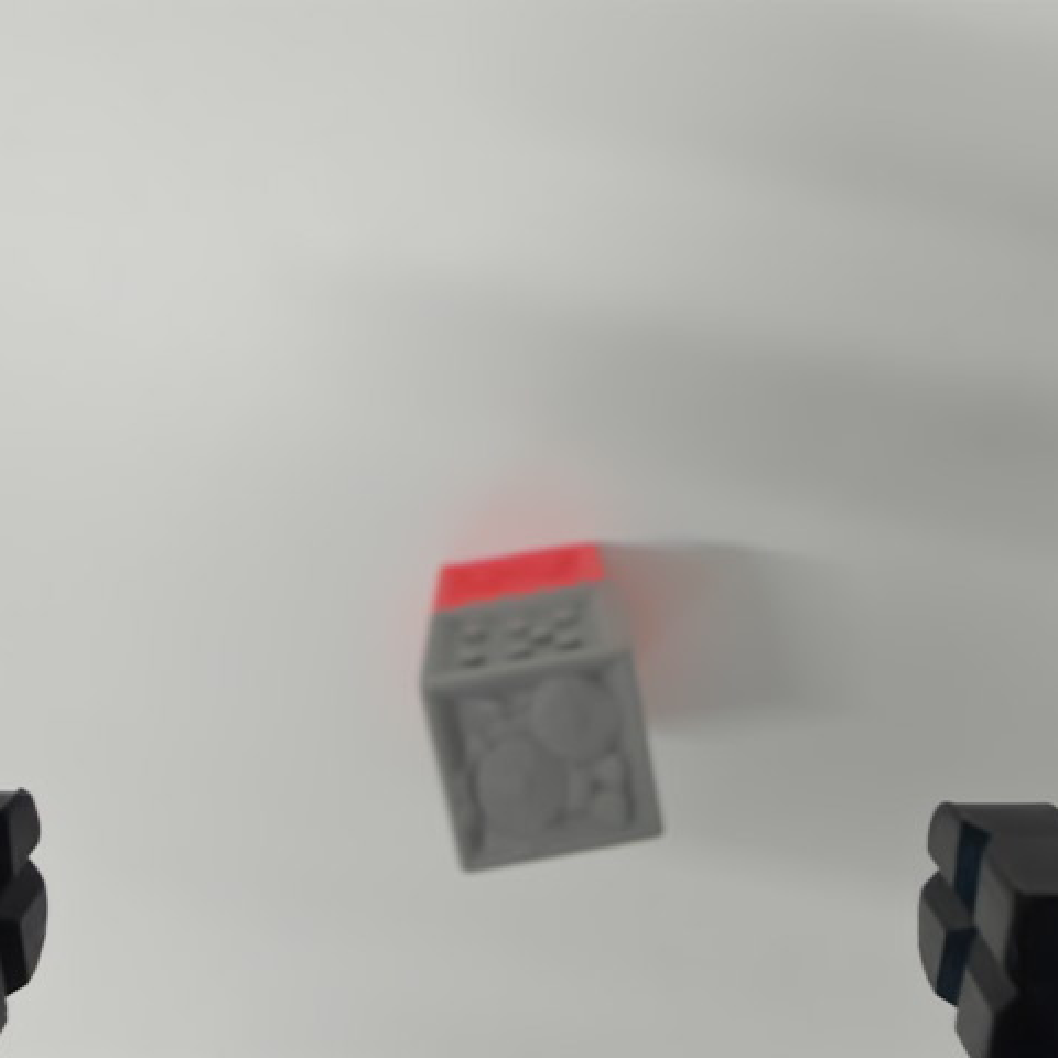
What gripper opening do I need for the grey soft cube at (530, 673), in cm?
5 centimeters.

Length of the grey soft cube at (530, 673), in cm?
7 centimeters.

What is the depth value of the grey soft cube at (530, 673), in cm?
27 centimeters.

